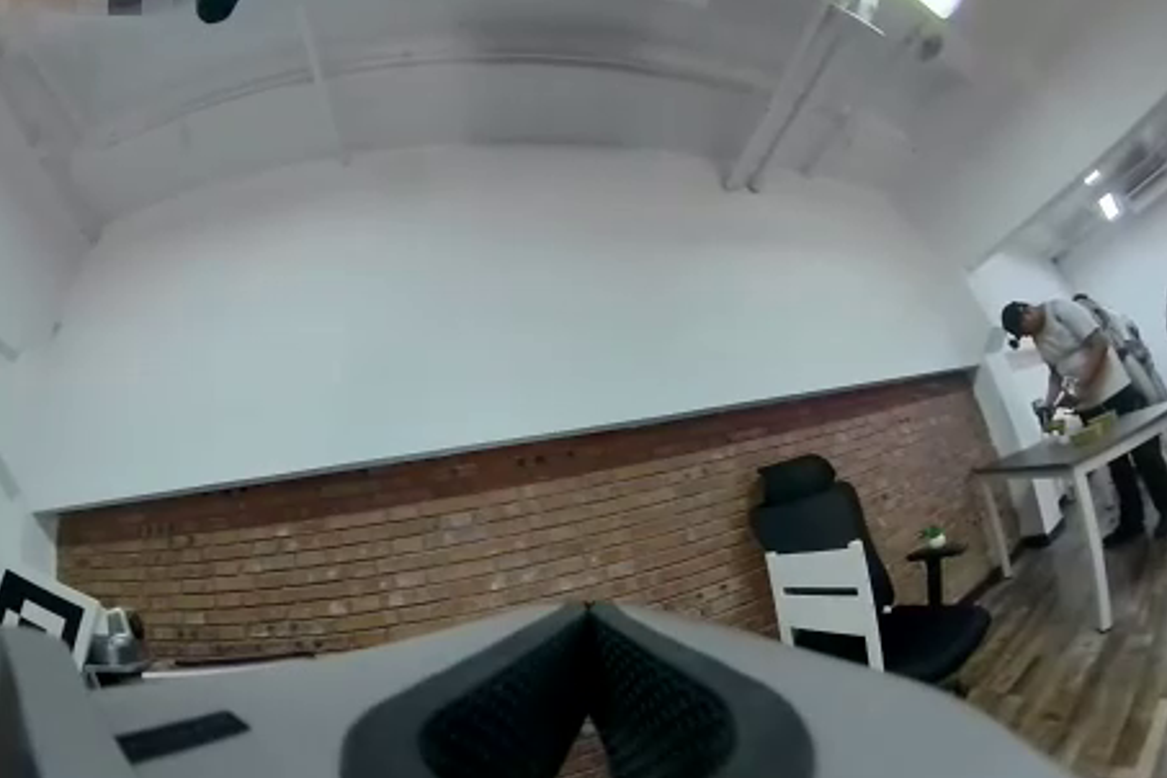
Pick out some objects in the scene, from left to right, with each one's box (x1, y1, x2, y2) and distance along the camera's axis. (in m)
- black office chair: [752, 453, 992, 685], 1.423 m
- white chair: [765, 541, 884, 670], 0.994 m

